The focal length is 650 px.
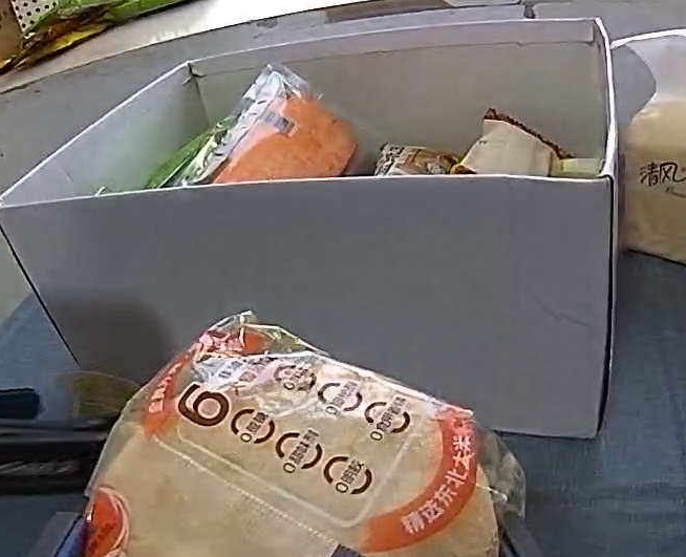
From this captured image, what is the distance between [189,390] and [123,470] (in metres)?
0.020

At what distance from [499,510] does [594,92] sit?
1.034 feet

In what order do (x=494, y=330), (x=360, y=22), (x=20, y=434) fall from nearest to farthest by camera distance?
(x=20, y=434), (x=494, y=330), (x=360, y=22)

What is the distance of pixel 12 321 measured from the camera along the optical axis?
0.439 m

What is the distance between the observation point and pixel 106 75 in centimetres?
52.4

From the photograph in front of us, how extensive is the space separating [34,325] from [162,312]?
190 mm

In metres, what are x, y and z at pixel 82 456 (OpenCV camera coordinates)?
(-0.093, 0.063, 0.210)

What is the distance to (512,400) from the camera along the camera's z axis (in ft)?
0.819

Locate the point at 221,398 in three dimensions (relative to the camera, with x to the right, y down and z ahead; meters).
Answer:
(-0.023, 0.022, 0.118)

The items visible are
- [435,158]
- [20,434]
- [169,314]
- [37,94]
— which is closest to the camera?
[20,434]

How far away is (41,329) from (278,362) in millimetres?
352

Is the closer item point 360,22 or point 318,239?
point 318,239

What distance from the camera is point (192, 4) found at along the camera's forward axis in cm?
63.4

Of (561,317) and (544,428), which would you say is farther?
(544,428)

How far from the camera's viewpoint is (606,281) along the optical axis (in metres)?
0.203

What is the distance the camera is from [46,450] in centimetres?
20.1

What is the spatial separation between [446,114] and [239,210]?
0.666ft

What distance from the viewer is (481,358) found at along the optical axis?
24.2 cm

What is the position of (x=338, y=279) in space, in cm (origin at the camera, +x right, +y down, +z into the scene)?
(-0.2, 0.0, 24.3)

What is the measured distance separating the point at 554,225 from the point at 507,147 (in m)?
0.147

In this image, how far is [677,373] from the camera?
0.871ft

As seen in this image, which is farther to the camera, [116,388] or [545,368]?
[116,388]

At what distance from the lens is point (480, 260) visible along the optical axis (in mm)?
215
